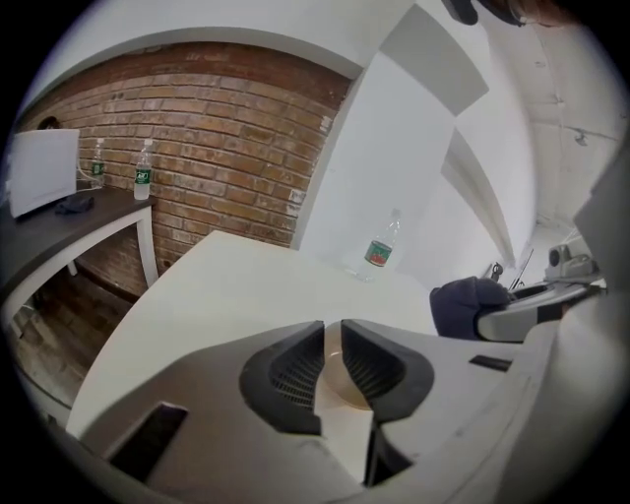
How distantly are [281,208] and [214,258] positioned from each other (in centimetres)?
33.0

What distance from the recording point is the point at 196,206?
0.437 meters

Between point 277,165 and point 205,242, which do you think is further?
point 277,165

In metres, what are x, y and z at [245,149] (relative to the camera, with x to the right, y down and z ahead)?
(-0.256, -0.337, 0.410)

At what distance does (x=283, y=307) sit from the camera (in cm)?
22.7

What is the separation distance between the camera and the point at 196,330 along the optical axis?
0.431ft

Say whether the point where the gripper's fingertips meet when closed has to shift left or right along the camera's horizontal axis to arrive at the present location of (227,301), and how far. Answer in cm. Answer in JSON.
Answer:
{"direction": "left", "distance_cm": 14.6}

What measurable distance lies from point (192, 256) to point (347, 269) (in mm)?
398

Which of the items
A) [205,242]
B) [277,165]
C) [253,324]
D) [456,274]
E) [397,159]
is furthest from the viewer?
[456,274]

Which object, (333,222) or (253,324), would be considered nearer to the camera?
(253,324)

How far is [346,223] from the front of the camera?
425 millimetres

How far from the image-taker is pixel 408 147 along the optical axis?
363mm

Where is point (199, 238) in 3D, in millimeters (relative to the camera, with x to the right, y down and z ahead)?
(-482, -41, 484)

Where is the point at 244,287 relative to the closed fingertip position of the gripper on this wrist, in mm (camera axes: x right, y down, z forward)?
(-138, 12, 118)

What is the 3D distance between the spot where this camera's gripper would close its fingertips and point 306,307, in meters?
0.150

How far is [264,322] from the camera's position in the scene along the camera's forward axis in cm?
18.8

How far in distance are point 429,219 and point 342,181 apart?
524mm

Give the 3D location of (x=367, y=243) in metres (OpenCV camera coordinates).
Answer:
(0.149, -0.017, 0.468)

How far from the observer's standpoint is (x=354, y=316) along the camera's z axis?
27.0 centimetres

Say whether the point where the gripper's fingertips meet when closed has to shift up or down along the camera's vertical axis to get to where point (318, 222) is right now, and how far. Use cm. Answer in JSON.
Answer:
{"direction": "up", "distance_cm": 12.6}

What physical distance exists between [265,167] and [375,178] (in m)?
0.364

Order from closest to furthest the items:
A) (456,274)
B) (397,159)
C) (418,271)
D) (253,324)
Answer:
(253,324), (397,159), (418,271), (456,274)

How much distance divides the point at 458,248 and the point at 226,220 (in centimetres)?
131.2

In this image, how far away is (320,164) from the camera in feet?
1.400

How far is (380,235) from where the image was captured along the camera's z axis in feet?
1.254

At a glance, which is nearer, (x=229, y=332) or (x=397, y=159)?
(x=229, y=332)

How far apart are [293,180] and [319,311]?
0.446m
